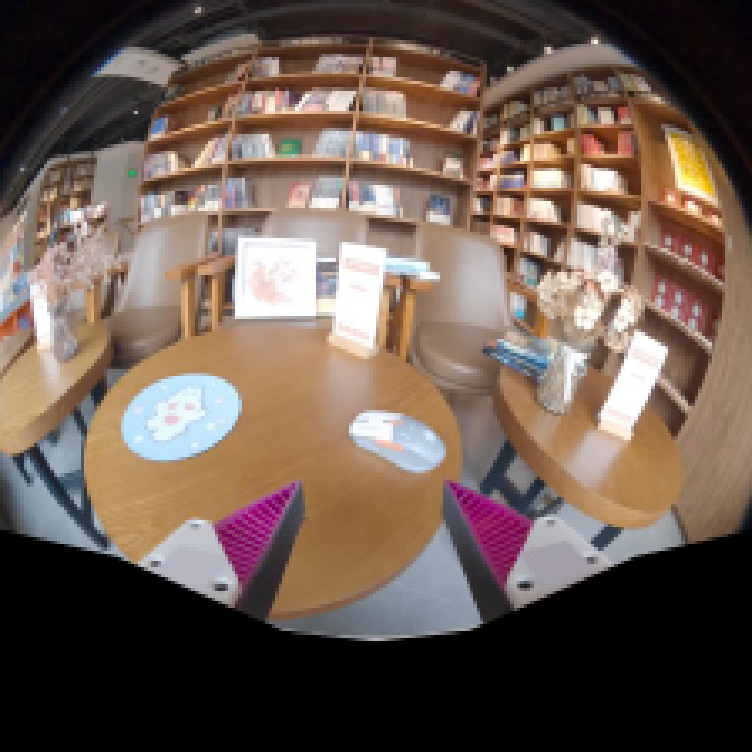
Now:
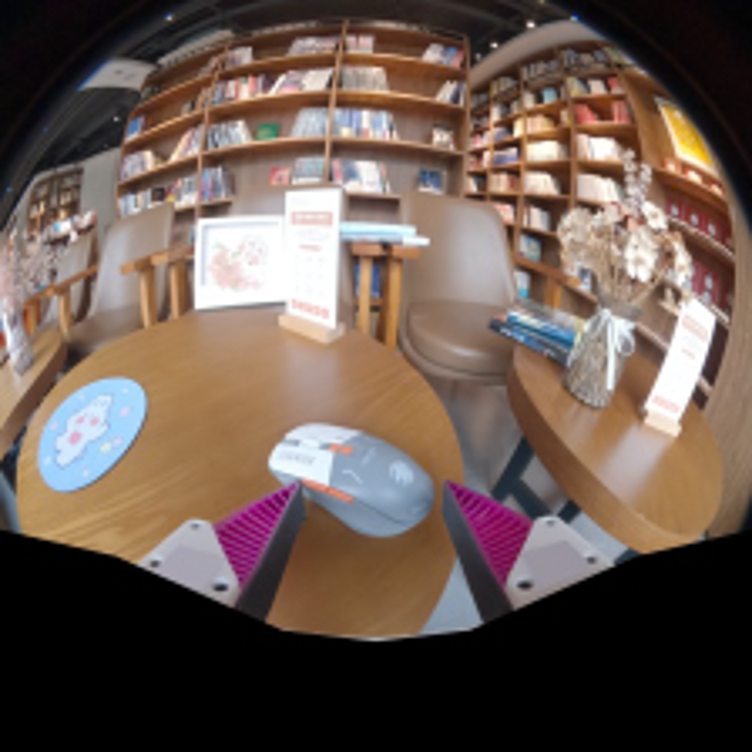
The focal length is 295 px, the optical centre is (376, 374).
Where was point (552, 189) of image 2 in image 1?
[553, 216]
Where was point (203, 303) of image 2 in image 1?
[242, 313]
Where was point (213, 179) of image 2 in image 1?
[236, 189]
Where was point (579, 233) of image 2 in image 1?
[547, 294]
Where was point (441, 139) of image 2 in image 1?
[452, 166]
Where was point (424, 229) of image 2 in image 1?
[436, 264]
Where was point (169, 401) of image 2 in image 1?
[258, 393]
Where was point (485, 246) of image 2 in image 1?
[485, 277]
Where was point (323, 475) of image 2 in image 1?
[387, 436]
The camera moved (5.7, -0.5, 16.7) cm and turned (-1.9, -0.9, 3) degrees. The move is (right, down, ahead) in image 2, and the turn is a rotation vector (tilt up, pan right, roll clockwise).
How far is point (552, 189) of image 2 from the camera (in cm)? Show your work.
Same point in image 1: (553, 216)
Lens distortion: too large to triangulate
Estimated depth ≈ 175.3 cm
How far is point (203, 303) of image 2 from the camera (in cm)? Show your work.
Same point in image 1: (242, 313)
Lens distortion: too large to triangulate
Estimated depth ≈ 72.7 cm
